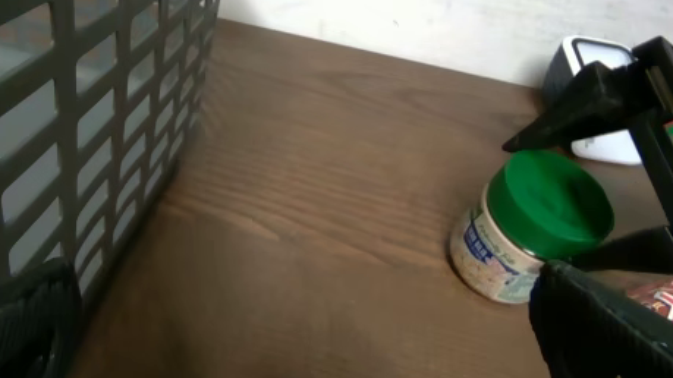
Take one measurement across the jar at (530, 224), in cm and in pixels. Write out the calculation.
True span ≈ 10.3 cm
Edges: (469, 286), (585, 171)
Span in pixels = √((585 - 469)² + (286 - 171)²) = 163 px
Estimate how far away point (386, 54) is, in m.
0.619
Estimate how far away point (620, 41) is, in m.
0.558
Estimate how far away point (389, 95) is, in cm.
52.6
